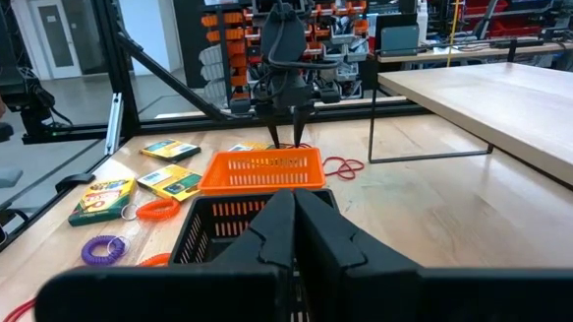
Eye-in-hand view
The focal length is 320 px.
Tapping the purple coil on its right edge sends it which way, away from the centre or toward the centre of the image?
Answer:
away from the centre
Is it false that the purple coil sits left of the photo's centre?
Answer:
no
